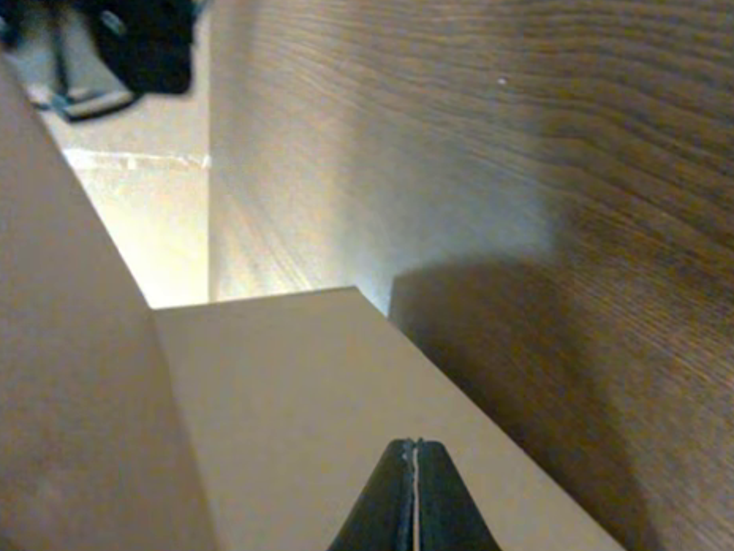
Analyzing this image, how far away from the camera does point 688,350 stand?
117 mm

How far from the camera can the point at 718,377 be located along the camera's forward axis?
110 mm

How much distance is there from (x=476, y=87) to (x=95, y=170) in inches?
32.57

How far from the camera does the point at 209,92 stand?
0.841m

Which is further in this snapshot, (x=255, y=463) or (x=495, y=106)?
(x=495, y=106)

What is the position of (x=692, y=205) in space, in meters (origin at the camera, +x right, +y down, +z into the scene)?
(0.078, -0.017, 0.115)

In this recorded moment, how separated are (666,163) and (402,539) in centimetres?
10.9

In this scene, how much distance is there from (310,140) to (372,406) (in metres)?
0.270

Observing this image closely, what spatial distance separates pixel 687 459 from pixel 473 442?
54 mm

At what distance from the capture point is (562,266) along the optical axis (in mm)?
155

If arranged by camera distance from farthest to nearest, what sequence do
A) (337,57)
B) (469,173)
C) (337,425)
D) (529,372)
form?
(337,57) > (469,173) > (529,372) > (337,425)

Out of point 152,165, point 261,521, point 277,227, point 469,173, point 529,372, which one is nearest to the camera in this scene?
point 261,521

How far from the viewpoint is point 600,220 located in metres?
0.141

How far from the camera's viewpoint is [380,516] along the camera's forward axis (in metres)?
0.065

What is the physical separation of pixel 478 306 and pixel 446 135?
0.073m

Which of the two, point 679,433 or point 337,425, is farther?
point 337,425

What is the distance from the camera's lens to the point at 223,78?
2.376 feet

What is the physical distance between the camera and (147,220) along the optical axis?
3.009 ft

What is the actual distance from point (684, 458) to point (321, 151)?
29.6cm

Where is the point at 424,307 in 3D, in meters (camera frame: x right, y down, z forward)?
(0.027, 0.015, 0.237)

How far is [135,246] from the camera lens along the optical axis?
0.929 meters

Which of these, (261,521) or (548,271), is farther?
(548,271)

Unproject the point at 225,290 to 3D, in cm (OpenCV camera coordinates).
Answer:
(-20.7, 2.2, 78.8)
